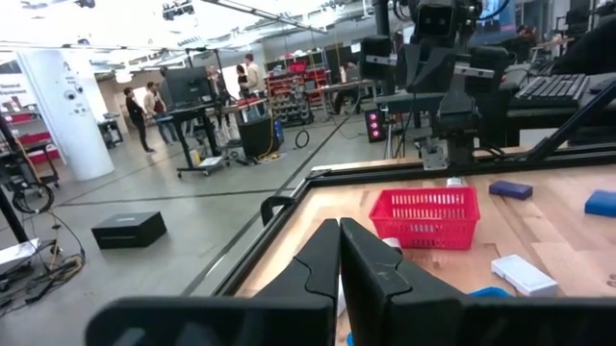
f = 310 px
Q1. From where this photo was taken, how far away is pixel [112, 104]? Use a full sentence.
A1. The depth of pixel [112, 104] is 17.9 ft.

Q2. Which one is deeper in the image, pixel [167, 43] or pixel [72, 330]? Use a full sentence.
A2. In terms of distance to the camera, between pixel [72, 330] and pixel [167, 43] the larger belongs to pixel [167, 43].

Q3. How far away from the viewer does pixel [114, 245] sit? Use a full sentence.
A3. Looking through the camera, pixel [114, 245] is about 8.7 ft away.

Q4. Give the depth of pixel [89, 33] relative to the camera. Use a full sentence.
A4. Pixel [89, 33] appears at a camera distance of 15.1 ft.

